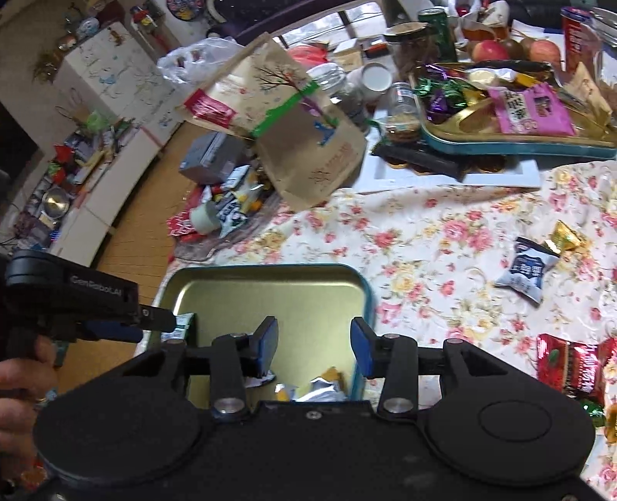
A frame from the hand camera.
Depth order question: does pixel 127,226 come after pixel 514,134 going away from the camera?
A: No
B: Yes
B

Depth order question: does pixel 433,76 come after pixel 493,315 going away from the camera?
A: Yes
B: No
A

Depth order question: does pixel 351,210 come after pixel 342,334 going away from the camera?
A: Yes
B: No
A

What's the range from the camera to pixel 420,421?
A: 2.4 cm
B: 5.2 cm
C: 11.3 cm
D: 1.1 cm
B

